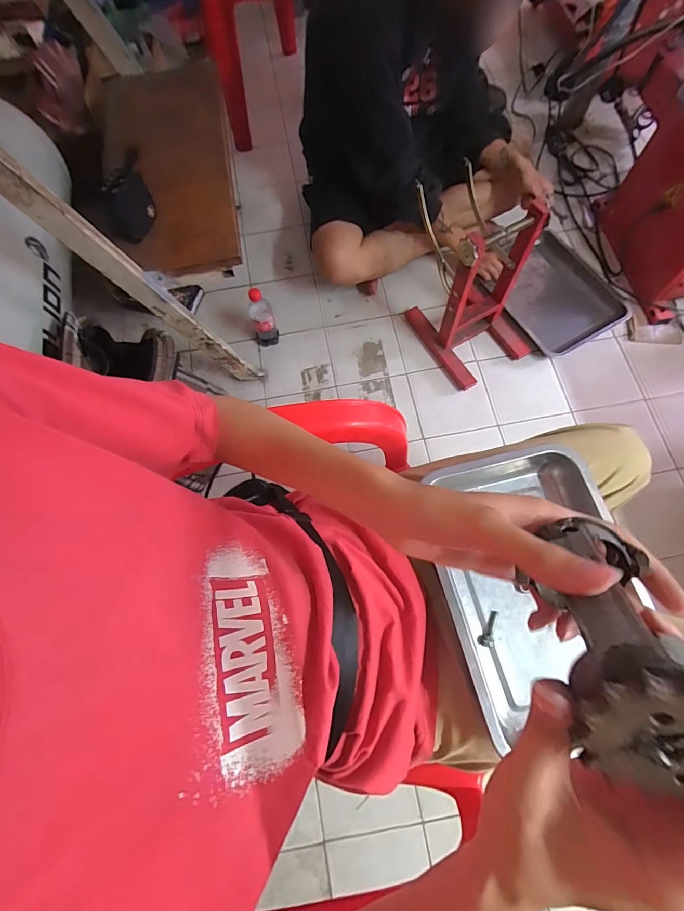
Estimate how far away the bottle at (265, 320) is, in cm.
111.5
